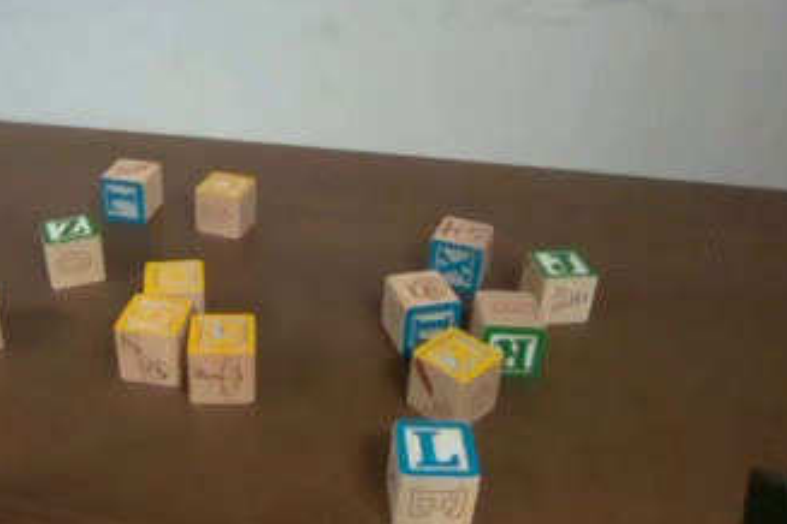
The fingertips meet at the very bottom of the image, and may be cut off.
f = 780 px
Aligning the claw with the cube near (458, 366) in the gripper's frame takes 7 cm right and 13 cm down.
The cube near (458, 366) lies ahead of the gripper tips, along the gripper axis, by 22 cm.
